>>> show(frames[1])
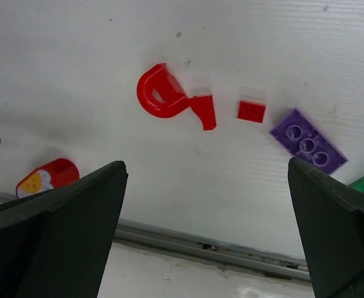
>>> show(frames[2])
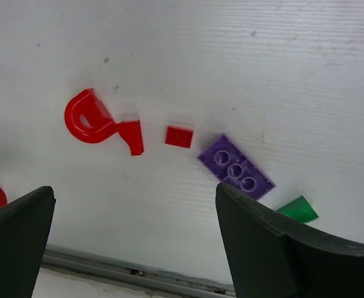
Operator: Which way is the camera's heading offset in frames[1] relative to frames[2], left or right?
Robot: Left.
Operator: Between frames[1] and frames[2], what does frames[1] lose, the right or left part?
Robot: Right.
